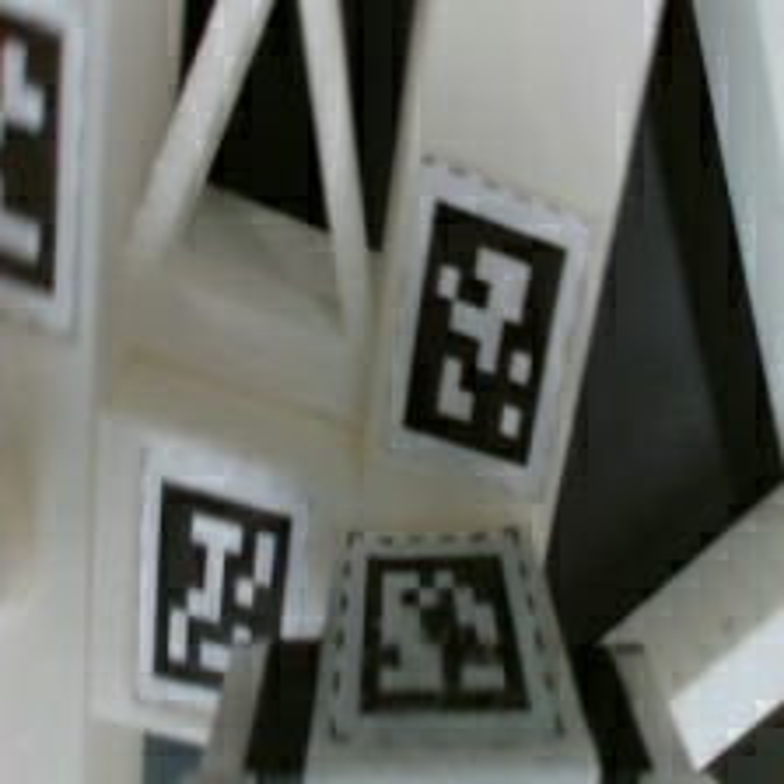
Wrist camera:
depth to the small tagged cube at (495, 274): 80 millimetres.
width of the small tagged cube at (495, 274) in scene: 24 millimetres.
